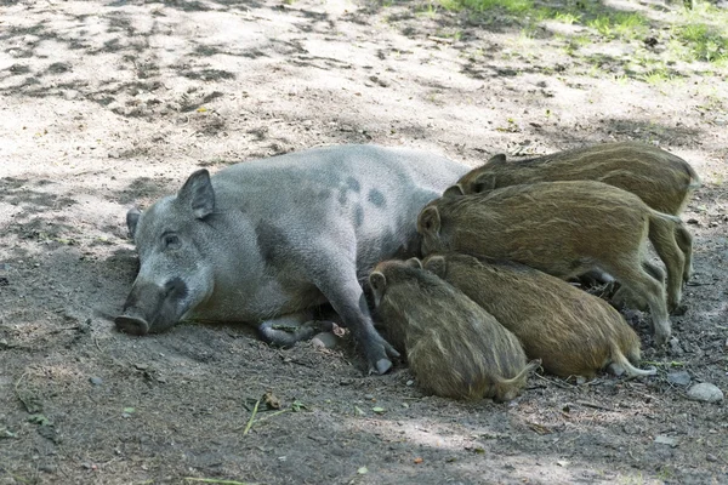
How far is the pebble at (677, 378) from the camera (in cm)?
870.3
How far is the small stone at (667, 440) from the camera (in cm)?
763.7
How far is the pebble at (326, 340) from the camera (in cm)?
1001.6
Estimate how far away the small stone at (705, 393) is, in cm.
841.4
